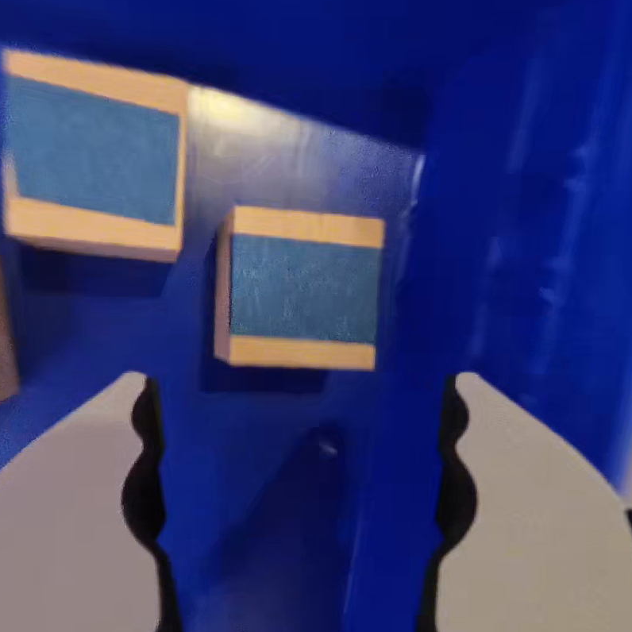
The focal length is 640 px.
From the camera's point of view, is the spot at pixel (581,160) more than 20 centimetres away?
no
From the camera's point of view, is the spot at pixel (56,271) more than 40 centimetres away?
no
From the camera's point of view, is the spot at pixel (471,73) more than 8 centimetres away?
yes
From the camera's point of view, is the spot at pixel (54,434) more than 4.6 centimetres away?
yes
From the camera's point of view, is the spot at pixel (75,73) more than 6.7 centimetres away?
yes
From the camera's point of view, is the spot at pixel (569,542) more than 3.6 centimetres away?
yes
